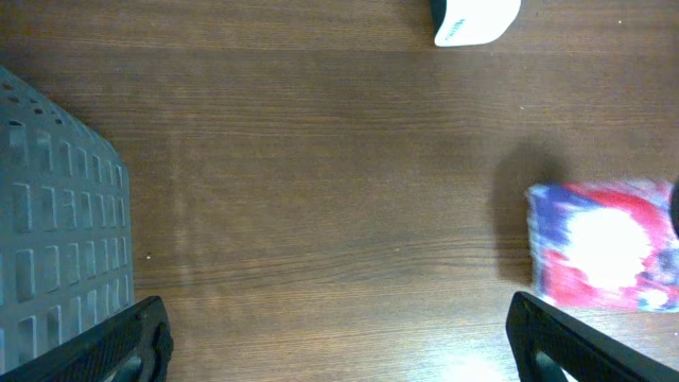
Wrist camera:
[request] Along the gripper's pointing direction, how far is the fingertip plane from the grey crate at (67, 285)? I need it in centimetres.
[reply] 10.6
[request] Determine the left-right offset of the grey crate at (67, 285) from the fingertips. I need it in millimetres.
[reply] left by 183
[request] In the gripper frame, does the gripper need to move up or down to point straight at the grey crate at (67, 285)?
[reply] down
